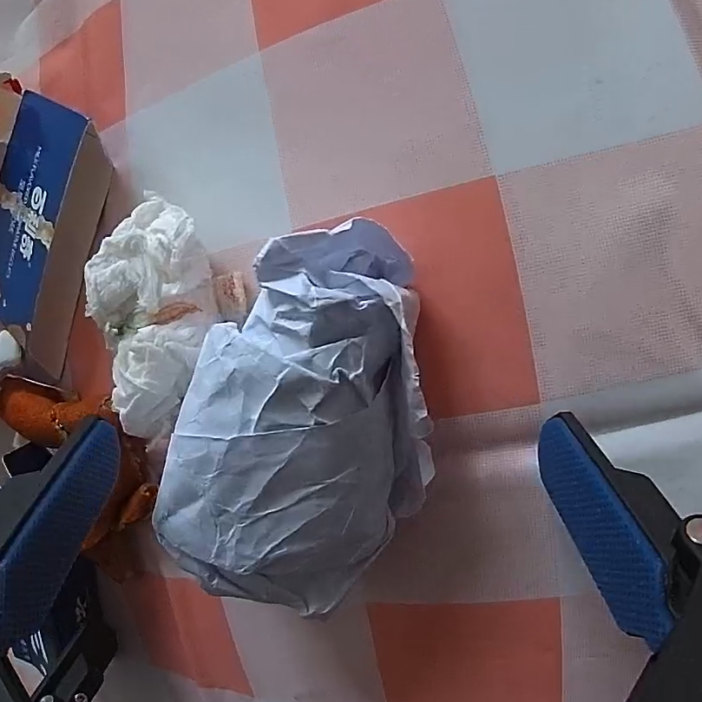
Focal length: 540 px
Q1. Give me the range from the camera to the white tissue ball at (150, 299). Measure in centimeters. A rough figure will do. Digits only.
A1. 13

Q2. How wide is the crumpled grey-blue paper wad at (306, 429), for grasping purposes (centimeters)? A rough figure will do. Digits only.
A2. 5

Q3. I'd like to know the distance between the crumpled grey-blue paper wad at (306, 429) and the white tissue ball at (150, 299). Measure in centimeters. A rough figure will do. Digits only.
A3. 6

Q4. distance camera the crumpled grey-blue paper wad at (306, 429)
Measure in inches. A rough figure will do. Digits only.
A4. 4

